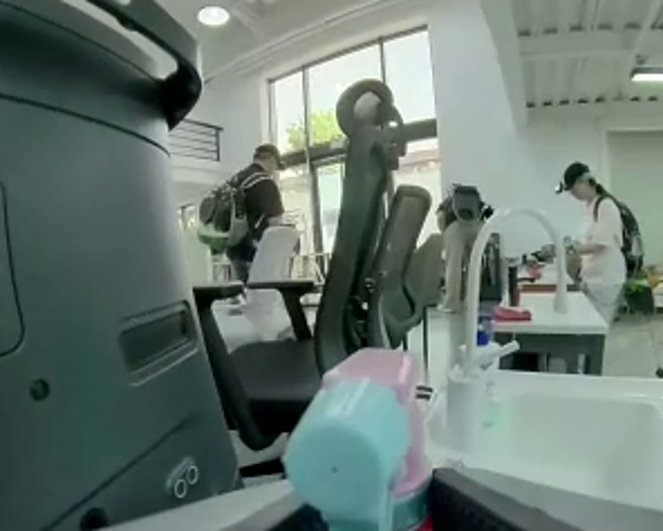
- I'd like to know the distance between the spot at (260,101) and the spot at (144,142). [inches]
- About 256.4 in
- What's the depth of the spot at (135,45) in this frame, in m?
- About 0.305 m
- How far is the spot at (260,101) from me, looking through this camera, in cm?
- About 607.4 cm
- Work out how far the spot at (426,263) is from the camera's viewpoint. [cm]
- About 164.2 cm
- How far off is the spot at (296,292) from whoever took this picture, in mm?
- About 1202 mm
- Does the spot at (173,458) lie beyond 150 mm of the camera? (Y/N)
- Y
